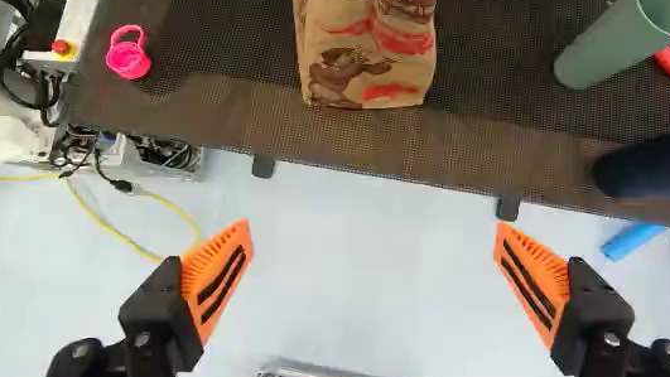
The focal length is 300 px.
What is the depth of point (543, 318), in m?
0.131
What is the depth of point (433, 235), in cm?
107.5
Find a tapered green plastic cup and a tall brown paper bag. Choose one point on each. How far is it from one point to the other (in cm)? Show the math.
Tapered green plastic cup: pixel (618, 38), depth ≈ 36.6 cm
Tall brown paper bag: pixel (370, 42), depth ≈ 27.0 cm
Gap in the image plane ≈ 30.7 cm
Depth gap = 36.6 − 27.0 = 9.6 cm
Distance = √(gap in the image plane² + depth gap²) = √(30.7² + 9.6²) = 32.2 cm
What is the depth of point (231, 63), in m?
0.473
